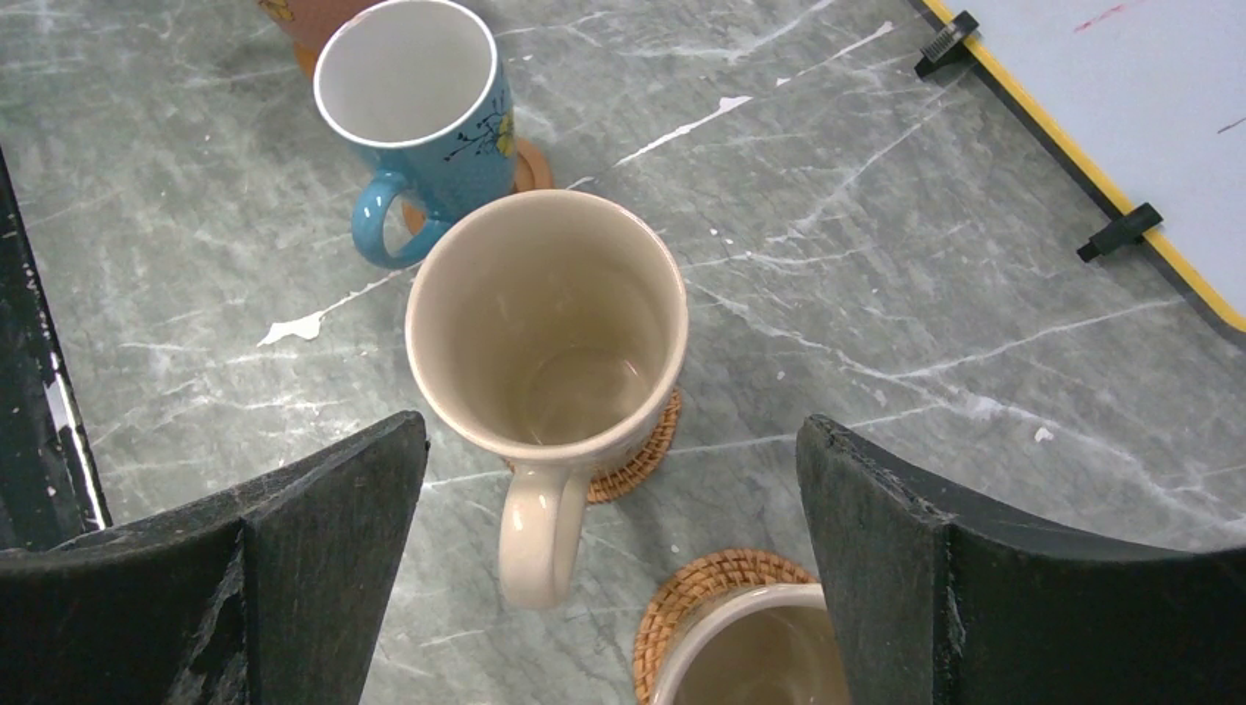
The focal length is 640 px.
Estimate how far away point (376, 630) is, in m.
0.125
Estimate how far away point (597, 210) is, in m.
0.221
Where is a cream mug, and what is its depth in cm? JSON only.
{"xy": [547, 307], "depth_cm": 27.8}
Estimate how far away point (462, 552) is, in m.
0.323
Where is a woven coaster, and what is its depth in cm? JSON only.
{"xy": [620, 481], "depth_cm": 32.9}
